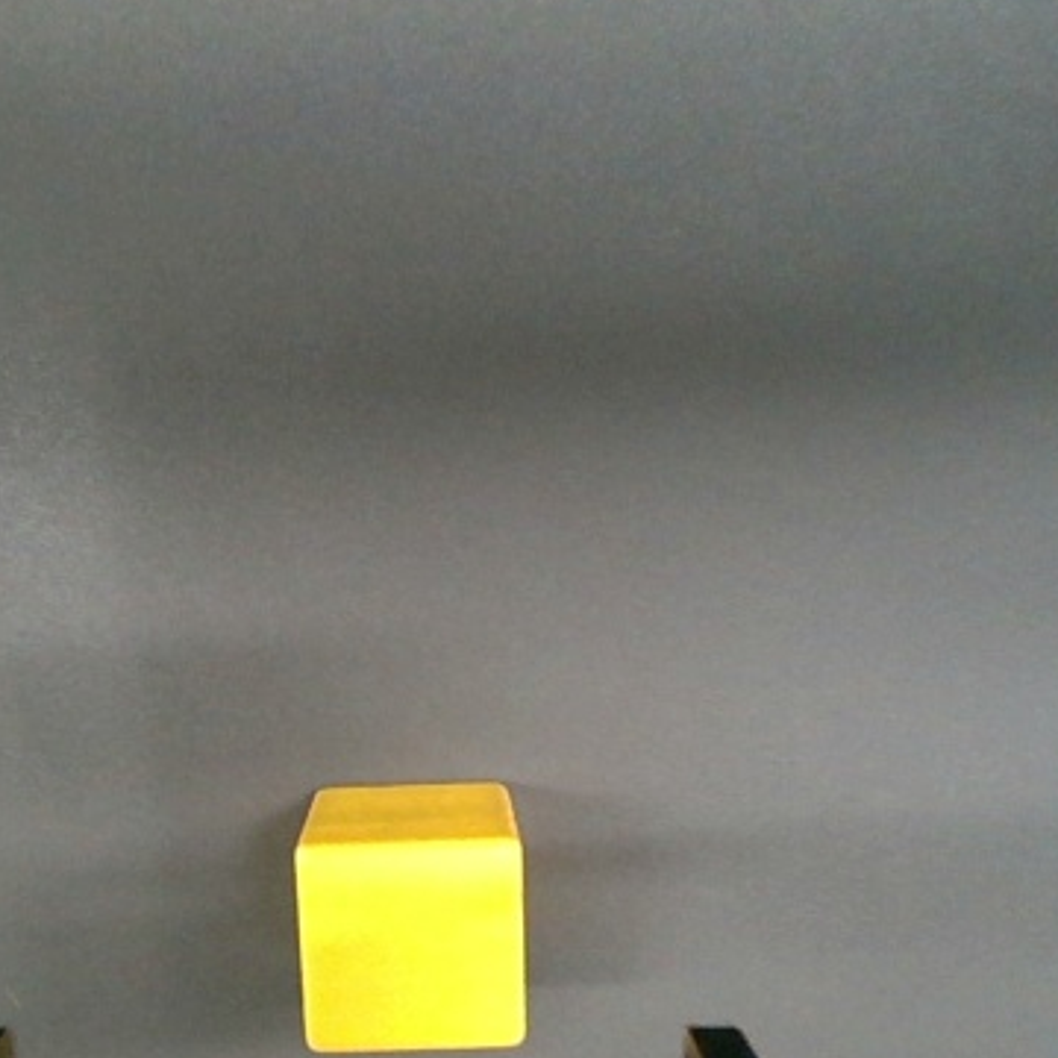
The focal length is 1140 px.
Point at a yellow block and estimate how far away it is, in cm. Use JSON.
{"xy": [409, 868], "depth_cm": 24.8}
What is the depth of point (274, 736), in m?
0.297
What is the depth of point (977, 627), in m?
0.289
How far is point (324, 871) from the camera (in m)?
0.248
